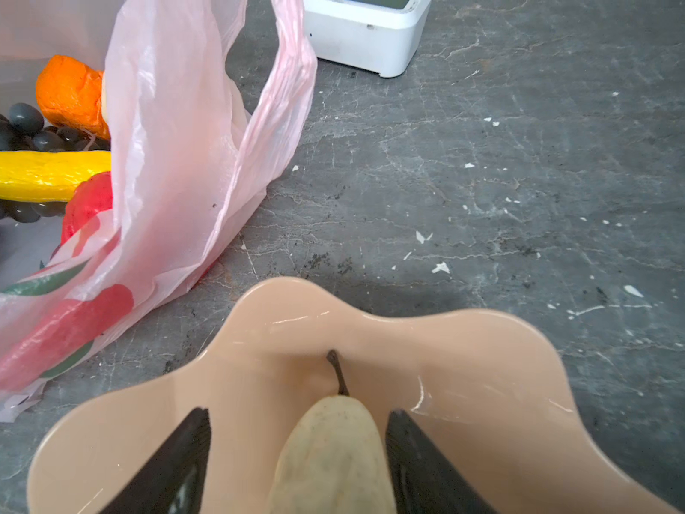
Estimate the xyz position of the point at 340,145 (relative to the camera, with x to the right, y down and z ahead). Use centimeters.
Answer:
(-0.4, -9.0, 25.1)

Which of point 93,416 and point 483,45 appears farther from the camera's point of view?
point 483,45

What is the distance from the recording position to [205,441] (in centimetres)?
8.4

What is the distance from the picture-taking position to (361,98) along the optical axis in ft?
0.91

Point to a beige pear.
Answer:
(332, 454)

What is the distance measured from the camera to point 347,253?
20.8cm

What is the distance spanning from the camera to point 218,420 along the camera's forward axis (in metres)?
0.13

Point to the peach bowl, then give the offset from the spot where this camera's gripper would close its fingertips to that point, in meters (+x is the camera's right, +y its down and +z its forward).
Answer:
[483, 356], offset (0.071, -0.013, 0.033)

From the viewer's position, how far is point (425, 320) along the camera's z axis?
129 mm

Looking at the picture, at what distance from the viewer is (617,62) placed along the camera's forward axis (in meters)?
0.30

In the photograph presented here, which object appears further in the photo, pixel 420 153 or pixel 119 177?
pixel 420 153

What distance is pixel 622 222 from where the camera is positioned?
229mm

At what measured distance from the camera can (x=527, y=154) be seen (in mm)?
254

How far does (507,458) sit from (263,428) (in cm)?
10.5

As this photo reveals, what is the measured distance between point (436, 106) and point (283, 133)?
6.64 inches

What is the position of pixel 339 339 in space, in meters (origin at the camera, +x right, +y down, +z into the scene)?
(-0.002, 0.036, 0.135)

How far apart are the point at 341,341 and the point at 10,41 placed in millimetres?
300

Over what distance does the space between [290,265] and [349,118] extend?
0.480 feet

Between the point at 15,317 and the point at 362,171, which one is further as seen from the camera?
the point at 362,171
